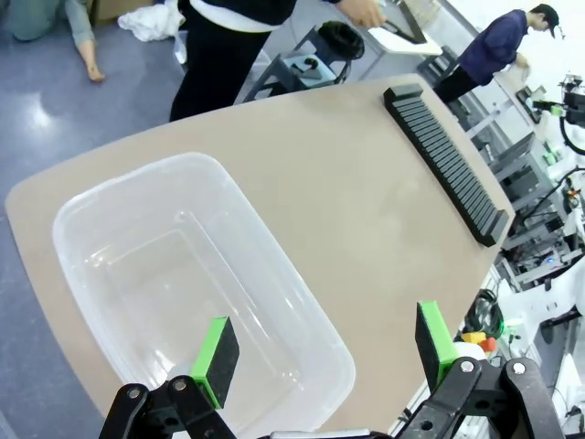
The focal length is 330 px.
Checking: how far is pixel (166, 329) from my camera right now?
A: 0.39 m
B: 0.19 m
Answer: A
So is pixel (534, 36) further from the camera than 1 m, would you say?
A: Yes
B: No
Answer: A
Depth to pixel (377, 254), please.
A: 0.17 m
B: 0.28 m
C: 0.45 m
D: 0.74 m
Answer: D
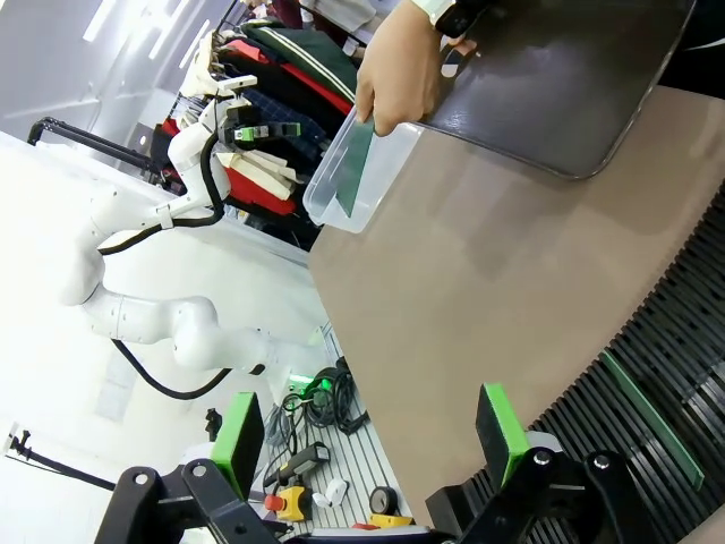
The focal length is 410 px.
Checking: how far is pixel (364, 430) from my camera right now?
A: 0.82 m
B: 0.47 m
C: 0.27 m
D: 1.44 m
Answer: A
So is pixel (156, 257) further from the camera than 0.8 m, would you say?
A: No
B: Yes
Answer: B
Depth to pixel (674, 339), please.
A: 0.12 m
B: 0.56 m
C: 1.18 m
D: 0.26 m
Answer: D
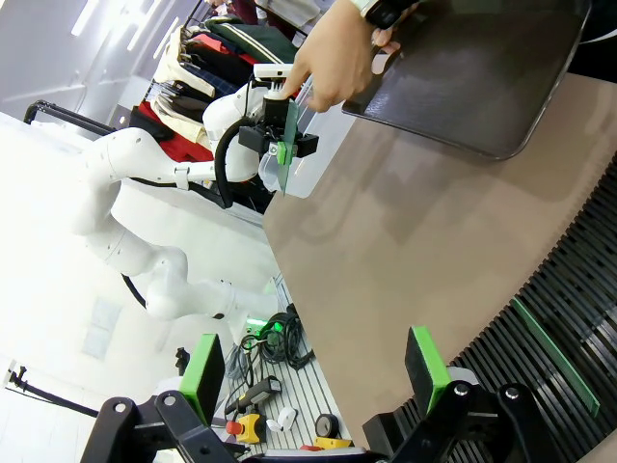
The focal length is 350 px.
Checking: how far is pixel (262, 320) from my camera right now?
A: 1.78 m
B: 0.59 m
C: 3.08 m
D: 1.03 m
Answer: D
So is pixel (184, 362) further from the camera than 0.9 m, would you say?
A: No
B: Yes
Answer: B
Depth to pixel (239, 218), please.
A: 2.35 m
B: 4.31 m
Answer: A
